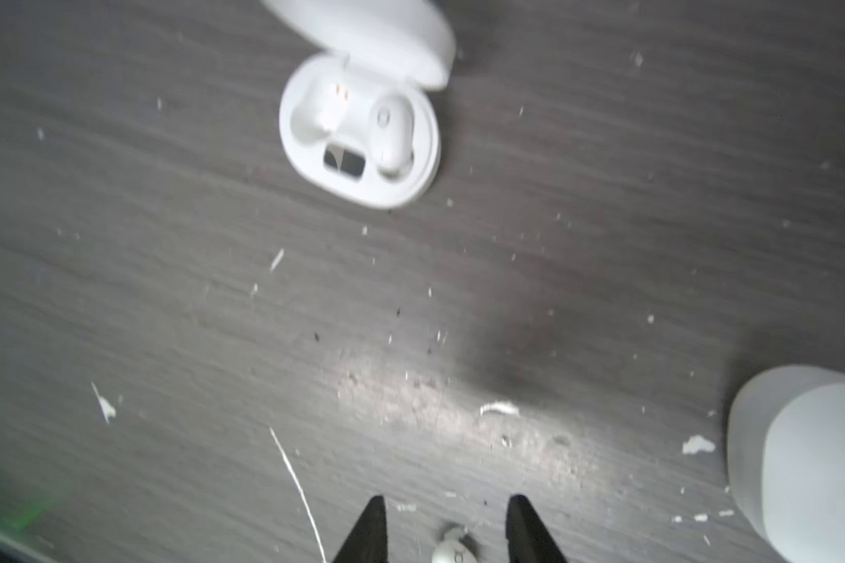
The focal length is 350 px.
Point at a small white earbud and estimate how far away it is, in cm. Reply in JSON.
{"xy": [390, 121], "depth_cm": 11.1}
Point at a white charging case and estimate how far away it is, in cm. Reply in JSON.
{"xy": [821, 432], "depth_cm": 10.3}
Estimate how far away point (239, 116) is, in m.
0.146
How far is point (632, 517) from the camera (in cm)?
14.2
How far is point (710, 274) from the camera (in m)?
0.123
